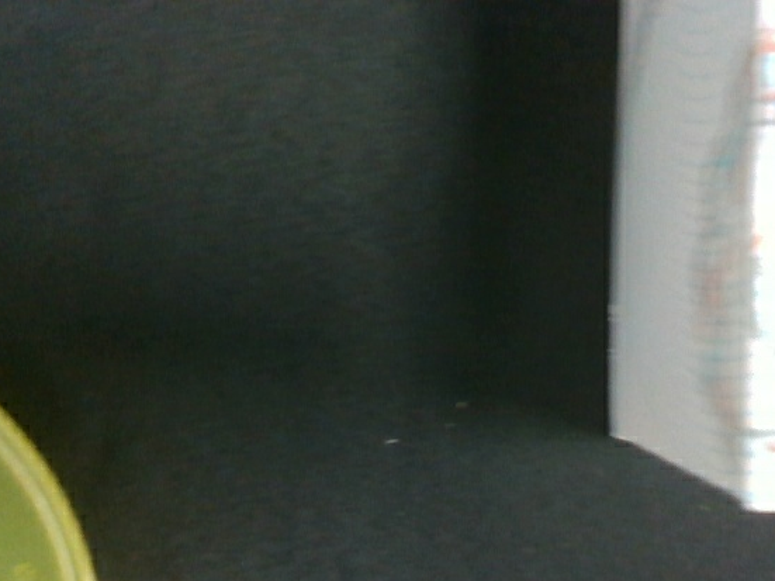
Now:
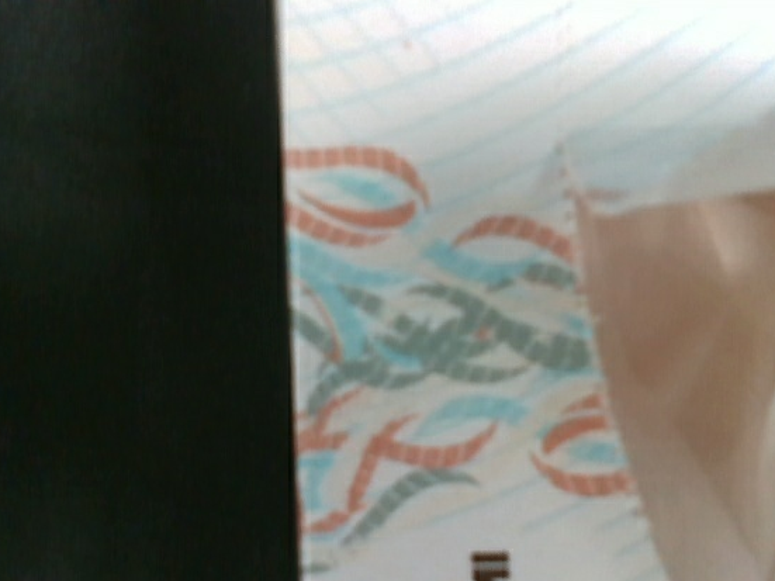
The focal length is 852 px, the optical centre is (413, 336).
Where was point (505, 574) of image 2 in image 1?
out of view
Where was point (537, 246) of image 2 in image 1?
out of view
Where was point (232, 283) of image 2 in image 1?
[517, 80]
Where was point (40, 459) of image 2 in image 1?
[366, 209]
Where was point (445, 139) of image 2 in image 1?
out of view
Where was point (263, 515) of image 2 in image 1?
[532, 258]
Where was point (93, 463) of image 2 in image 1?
[406, 213]
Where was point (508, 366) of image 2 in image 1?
out of view
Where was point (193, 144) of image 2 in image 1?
out of view
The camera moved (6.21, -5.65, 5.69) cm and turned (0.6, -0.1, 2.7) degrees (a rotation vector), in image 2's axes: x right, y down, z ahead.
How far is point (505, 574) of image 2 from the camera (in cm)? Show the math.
Same point in image 1: out of view, so can't triangulate
Depth ≈ 7.9 cm
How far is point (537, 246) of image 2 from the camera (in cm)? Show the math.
Same point in image 1: out of view, so can't triangulate
Depth ≈ 7.8 cm
